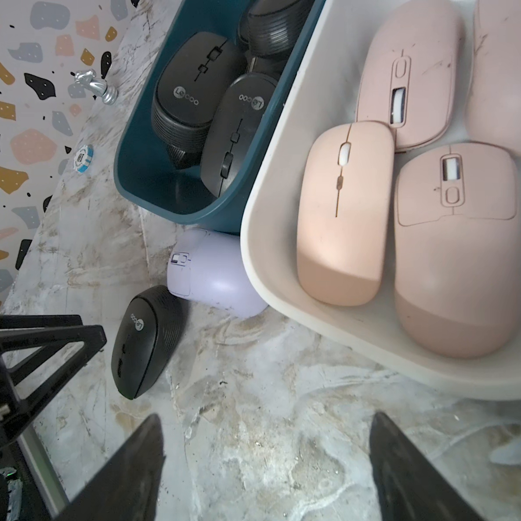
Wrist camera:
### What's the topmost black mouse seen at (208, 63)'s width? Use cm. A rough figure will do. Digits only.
5

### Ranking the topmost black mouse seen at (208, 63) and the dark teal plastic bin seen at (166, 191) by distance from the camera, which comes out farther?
dark teal plastic bin

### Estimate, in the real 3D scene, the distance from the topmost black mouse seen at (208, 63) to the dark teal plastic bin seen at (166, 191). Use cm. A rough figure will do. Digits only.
12

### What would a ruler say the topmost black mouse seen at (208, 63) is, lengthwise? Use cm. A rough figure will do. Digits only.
10

